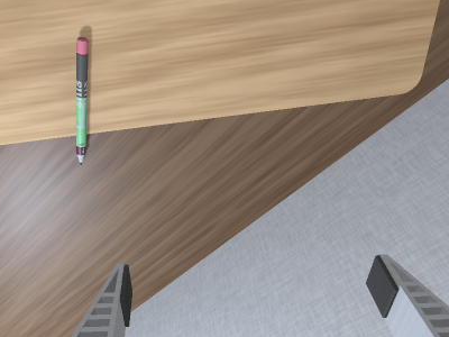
I'm trying to tell which is farther from the camera, the spot at pixel <176, 13> or the spot at pixel <402, 94>.
spot at pixel <402, 94>
I'm trying to tell which is farther from the camera, the spot at pixel <150, 275> or the spot at pixel <1, 131>.
spot at pixel <150, 275>
I'm trying to tell which is farther from the camera, the pen at <81, 96> or the spot at pixel <192, 298>.
spot at pixel <192, 298>
